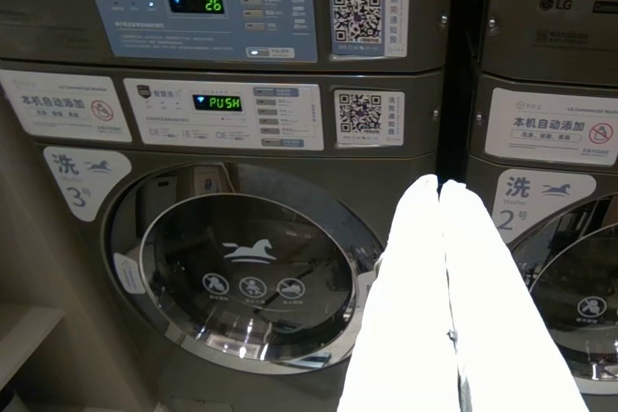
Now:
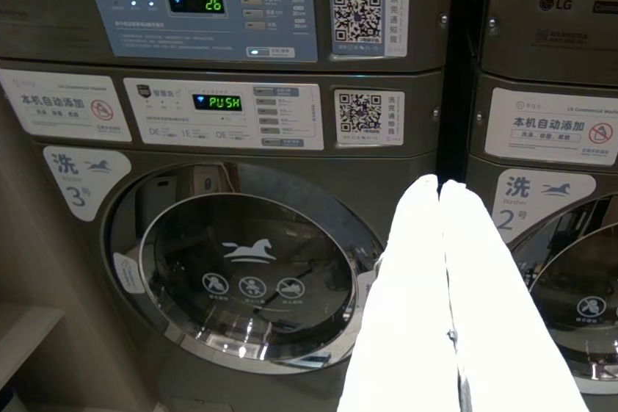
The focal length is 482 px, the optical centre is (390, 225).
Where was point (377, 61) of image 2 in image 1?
[377, 61]
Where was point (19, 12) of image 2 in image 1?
[19, 13]
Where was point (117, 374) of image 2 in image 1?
[118, 374]
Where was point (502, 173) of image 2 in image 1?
[502, 173]
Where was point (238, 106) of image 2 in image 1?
[238, 107]
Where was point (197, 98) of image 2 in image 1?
[197, 98]
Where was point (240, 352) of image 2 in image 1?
[240, 352]
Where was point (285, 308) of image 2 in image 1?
[285, 309]
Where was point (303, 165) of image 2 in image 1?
[303, 165]
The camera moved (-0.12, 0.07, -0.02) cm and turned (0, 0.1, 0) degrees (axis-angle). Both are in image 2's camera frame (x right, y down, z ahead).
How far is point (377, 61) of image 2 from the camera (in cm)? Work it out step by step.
Match in image 1: (377, 61)
Lens distortion: small
Without the rotation = (377, 61) rotated by (0, -0.1, 0) degrees = (376, 61)
Parallax in x = 376 - 377 = -1 px, too small to triangulate
Estimated depth ≈ 65.1 cm
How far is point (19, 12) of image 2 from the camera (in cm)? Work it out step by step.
Match in image 1: (19, 13)
Lens distortion: small
Without the rotation = (19, 13) rotated by (0, -0.1, 0) degrees = (18, 13)
Parallax in x = 18 - 19 = -1 px, too small to triangulate
Estimated depth ≈ 63.6 cm
